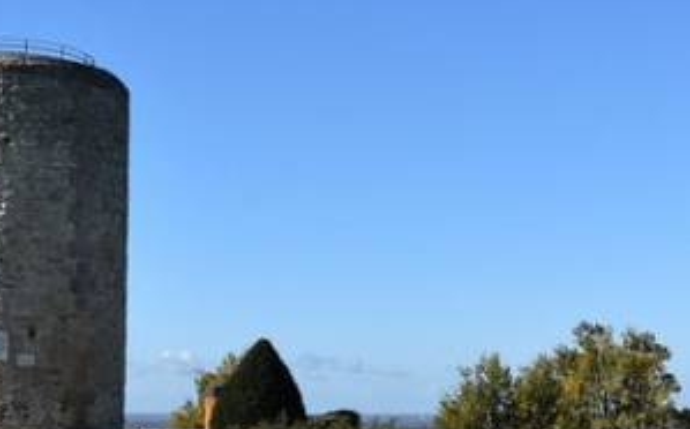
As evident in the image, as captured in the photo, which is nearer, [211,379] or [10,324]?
[10,324]

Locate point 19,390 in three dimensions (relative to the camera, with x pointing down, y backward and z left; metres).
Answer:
(3.37, -28.61, 6.20)

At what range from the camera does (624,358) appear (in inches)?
1644

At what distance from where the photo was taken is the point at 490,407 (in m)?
42.0

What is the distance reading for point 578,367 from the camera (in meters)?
41.9

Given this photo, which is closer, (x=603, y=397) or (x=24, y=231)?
(x=24, y=231)

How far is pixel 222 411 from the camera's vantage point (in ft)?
90.4

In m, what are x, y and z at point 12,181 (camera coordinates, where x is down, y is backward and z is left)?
(-0.63, -28.61, 6.39)

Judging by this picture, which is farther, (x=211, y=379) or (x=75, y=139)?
(x=211, y=379)

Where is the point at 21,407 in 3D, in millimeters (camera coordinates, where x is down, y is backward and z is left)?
(3670, -28605, 6150)

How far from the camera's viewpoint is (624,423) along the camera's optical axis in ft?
135

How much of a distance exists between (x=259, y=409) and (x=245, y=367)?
2.90ft

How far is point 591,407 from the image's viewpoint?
41.8 metres

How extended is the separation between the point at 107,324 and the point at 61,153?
361cm

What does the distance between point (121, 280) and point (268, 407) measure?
197 inches

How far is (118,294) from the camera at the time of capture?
100 feet

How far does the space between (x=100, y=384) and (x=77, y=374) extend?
712mm

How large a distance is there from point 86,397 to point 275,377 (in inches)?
169

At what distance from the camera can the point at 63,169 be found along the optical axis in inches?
1144

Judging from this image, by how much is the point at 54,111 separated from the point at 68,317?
158 inches

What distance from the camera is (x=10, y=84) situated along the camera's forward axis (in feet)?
94.6
